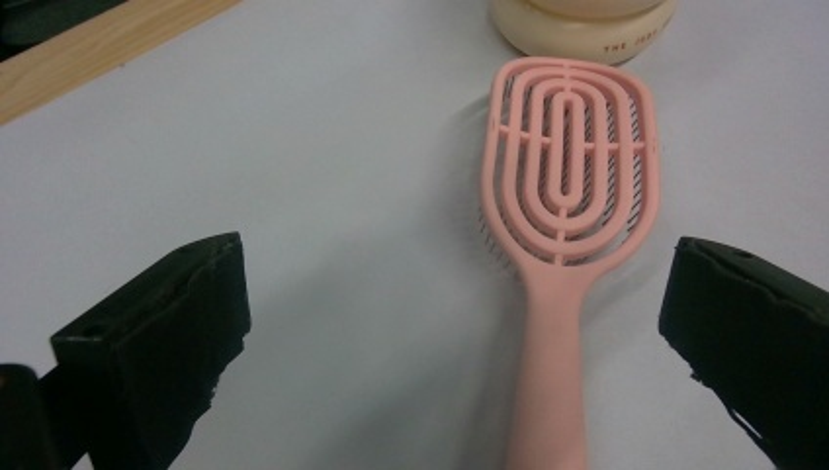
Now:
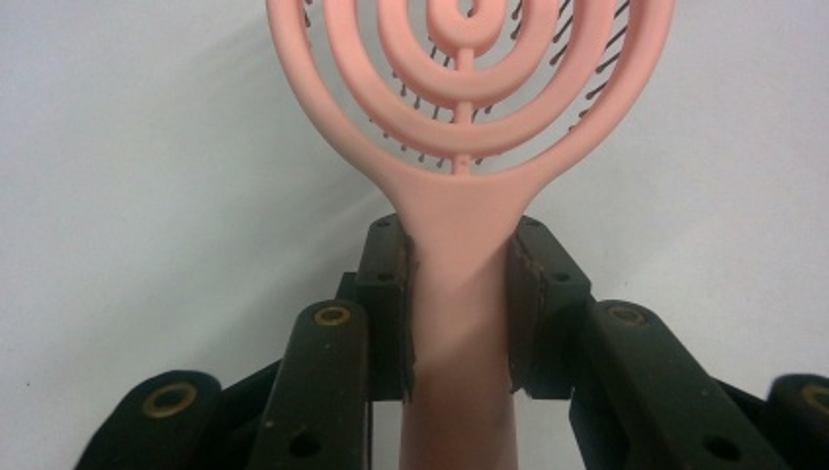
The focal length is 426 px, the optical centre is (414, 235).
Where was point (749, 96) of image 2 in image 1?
[755, 160]
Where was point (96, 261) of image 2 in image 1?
hidden
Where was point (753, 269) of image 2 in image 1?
hidden
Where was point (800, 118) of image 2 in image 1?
[802, 178]
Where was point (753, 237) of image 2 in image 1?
hidden
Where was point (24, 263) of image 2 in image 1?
hidden
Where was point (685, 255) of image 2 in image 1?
hidden
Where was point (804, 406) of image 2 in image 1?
on the gripper
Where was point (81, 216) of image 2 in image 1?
hidden
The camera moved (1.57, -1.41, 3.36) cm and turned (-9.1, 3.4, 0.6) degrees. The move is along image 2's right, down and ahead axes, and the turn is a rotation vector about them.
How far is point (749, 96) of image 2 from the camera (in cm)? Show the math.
Match in image 1: (755, 160)
Lens distortion: small
Corrected for the turn = (755, 160) rotated by (9.1, -3.4, -0.6) degrees = (727, 89)
Parallax in x = 727 - 749 = -22 px
Pixels from centre = 727 - 414 = 313 px
Depth = (focal length * move right - pixels from centre * move ahead) / parallax = (426 * 1.57 - 313 * 3.36) / (-22) = (668.82 - 1051.68) / (-22) = -382.86 / (-22) = 17.4 cm
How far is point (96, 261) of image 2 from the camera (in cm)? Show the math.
Match in image 1: hidden, so can't triangulate
Estimated depth ~ 16.6 cm
